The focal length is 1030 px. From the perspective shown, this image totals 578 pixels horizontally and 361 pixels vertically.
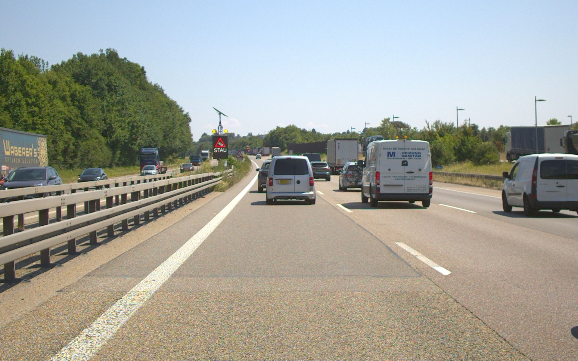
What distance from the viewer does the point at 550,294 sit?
39.6 feet

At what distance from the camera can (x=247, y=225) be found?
24941mm

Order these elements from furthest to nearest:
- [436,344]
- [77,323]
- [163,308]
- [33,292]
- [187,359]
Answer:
1. [33,292]
2. [163,308]
3. [77,323]
4. [436,344]
5. [187,359]

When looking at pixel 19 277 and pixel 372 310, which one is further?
pixel 19 277

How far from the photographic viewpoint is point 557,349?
8.55 meters

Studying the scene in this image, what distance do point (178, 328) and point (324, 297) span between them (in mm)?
2646

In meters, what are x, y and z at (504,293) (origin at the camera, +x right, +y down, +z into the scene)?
(2.57, 1.37, 12.21)

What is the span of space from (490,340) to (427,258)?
25.3ft

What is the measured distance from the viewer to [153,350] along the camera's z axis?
27.6 ft

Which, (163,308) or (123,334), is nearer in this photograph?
(123,334)

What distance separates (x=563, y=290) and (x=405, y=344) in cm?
435

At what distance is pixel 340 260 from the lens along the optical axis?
16.1 metres

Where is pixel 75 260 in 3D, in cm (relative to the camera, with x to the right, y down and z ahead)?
(-330, 130, 1605)

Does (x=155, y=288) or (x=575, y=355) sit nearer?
(x=575, y=355)

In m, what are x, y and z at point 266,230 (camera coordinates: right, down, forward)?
(-0.45, 1.19, 22.90)

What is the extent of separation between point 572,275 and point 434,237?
23.1ft

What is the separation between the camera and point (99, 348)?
847 centimetres

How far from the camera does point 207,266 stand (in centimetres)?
1512

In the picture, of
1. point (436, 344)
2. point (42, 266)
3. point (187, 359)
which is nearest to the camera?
point (187, 359)

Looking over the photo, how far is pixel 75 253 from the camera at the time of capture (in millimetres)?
16884

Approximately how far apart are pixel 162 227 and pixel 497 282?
12.1 meters

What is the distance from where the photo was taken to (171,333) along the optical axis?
9.32 metres

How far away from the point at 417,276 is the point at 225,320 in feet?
14.9
